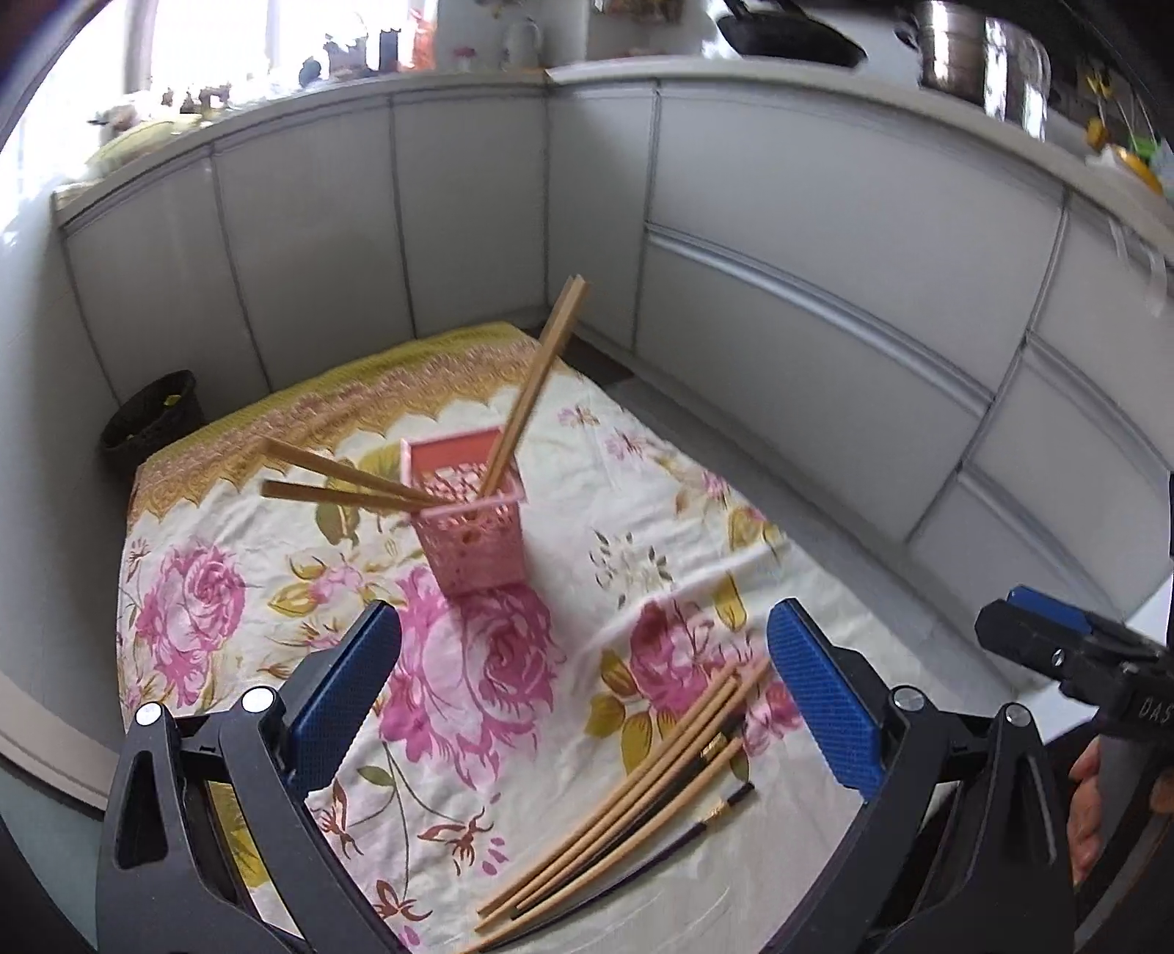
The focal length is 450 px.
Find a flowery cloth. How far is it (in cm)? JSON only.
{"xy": [519, 700], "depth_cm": 27.3}
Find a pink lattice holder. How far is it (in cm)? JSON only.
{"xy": [470, 541], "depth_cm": 29.0}
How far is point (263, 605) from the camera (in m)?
0.30
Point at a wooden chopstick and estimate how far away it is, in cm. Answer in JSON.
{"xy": [556, 332], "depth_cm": 25.3}
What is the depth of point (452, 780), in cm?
22.8
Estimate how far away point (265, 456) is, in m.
0.42
